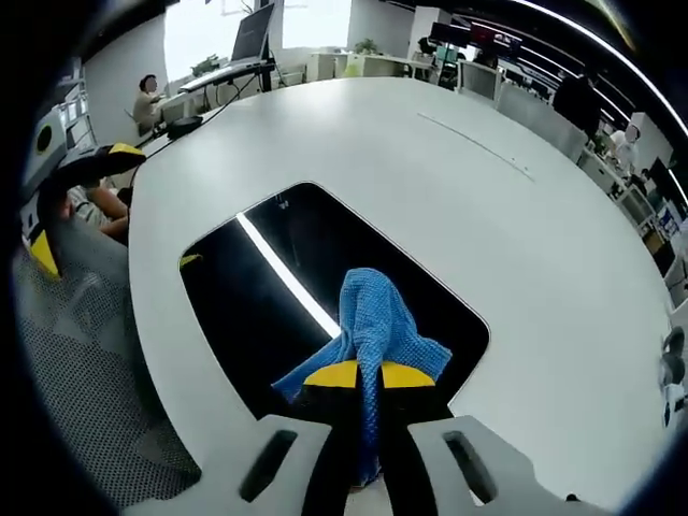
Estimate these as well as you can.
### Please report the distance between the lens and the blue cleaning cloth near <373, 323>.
Roughly 4.5 inches.

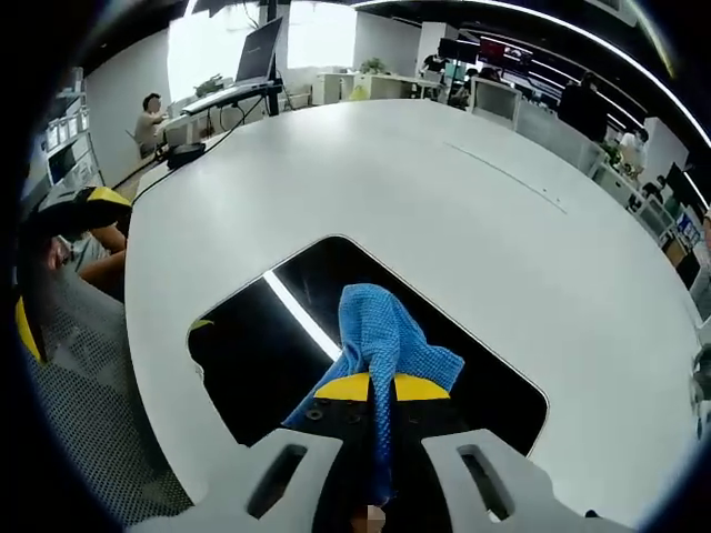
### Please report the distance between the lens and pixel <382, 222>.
Roughly 8.8 inches.

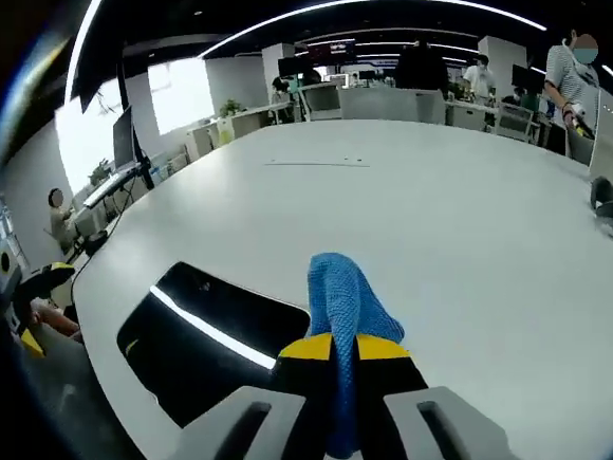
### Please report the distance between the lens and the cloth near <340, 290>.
Roughly 4.6 inches.

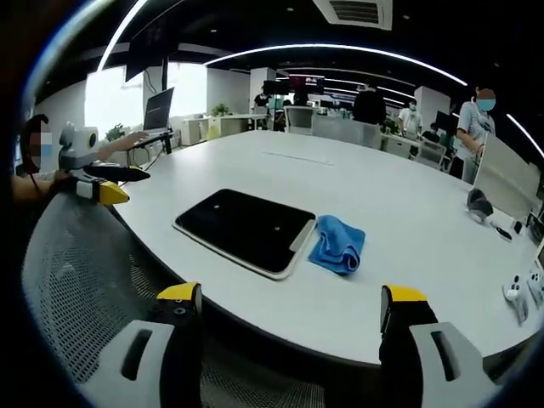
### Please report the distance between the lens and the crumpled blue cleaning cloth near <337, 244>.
Roughly 9.1 inches.

